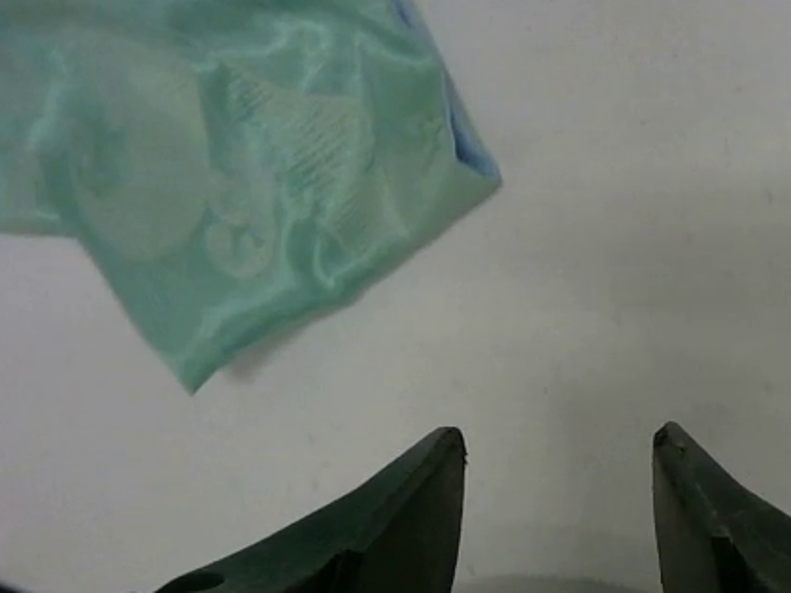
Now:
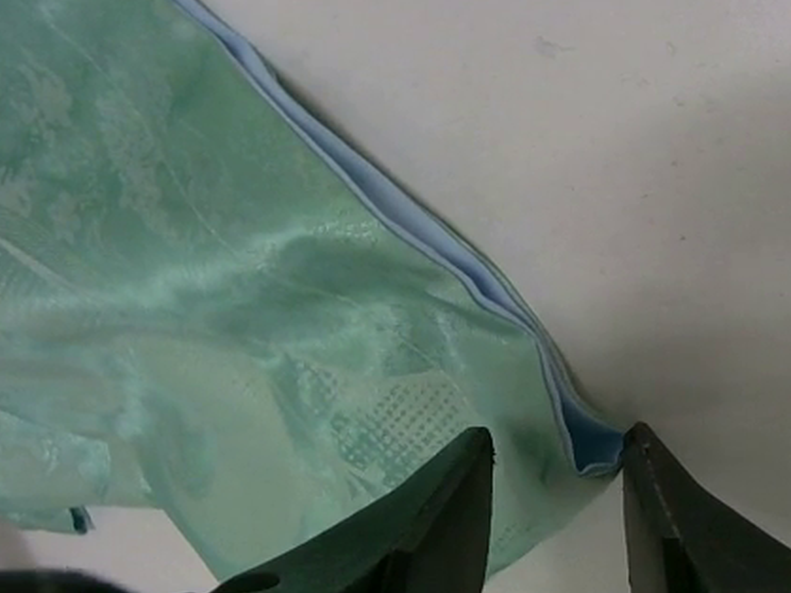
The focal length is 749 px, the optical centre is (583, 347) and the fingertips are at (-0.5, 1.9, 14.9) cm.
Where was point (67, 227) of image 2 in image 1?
out of view
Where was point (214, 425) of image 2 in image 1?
[136, 127]
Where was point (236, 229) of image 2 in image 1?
out of view
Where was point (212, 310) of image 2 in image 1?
[170, 1]
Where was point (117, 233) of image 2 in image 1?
out of view
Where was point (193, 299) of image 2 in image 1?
out of view
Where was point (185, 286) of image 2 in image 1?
out of view
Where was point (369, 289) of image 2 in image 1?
[307, 6]
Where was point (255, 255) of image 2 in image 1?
out of view
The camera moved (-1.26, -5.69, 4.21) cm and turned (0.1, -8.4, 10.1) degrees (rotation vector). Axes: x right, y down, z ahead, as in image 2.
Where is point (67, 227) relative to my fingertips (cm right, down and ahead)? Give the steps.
Same point in image 1: out of view, so can't triangulate
Depth ≈ 16.5 cm
Right of the camera = (x − centre x) × depth / focal length = (67 − 583) × 16.5 / 749 = -11.4 cm
Down from the camera = (y − centre y) × depth / focal length = (227 − 347) × 16.5 / 749 = -2.6 cm
Offset = (right, down, depth) − fingertips = (-11.4, -2.6, 16.5) − (-0.5, 1.9, 14.9) = (-10.9, -4.5, 1.6) cm
Between the fingers? no
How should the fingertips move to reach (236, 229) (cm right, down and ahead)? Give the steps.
Same point in image 1: out of view, so can't triangulate
Depth ≈ 14.8 cm
Right of the camera = (x − centre x) × depth / focal length = (236 − 583) × 14.8 / 749 = -6.9 cm
Down from the camera = (y − centre y) × depth / focal length = (229 − 347) × 14.8 / 749 = -2.3 cm
Offset = (right, down, depth) − fingertips = (-6.9, -2.3, 14.8) − (-0.5, 1.9, 14.9) = (-6.4, -4.2, -0.1) cm
Between the fingers? no
